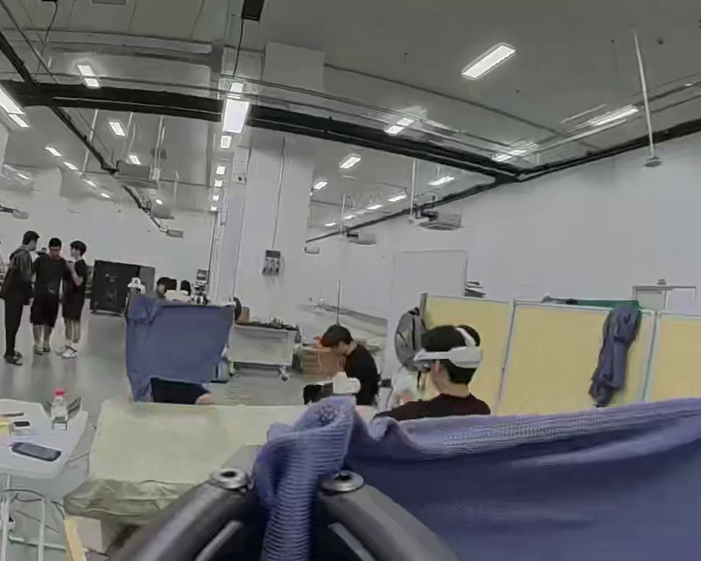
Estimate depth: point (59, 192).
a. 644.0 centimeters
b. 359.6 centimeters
a
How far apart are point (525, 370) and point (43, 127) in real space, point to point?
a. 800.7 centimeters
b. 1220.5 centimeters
a
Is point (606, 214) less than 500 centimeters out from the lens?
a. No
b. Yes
a
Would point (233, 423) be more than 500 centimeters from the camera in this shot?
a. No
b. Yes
a
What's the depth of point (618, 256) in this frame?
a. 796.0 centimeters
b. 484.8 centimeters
a
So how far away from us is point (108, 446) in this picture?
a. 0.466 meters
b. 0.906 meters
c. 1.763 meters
c
